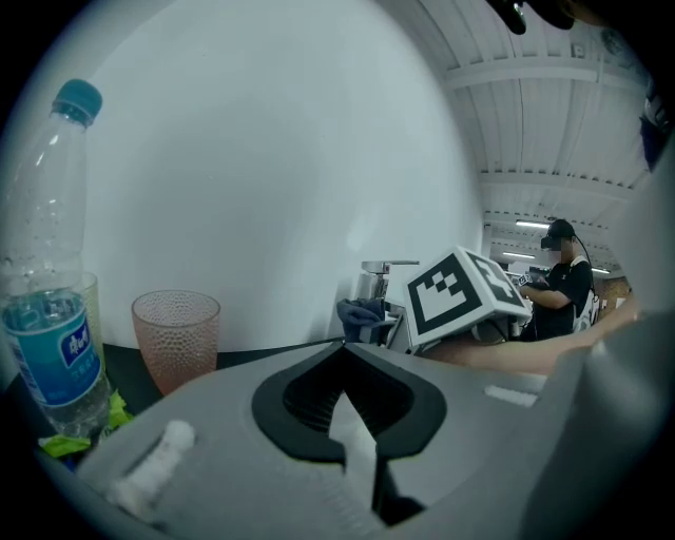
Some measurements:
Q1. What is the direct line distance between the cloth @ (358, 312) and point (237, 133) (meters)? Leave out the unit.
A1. 0.314

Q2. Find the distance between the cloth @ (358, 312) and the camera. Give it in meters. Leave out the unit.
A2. 0.245

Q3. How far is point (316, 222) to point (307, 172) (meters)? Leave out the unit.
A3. 0.084

